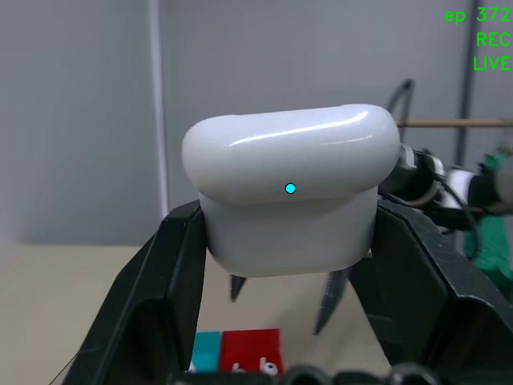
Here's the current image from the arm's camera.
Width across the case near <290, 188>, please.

Approximately 47mm.

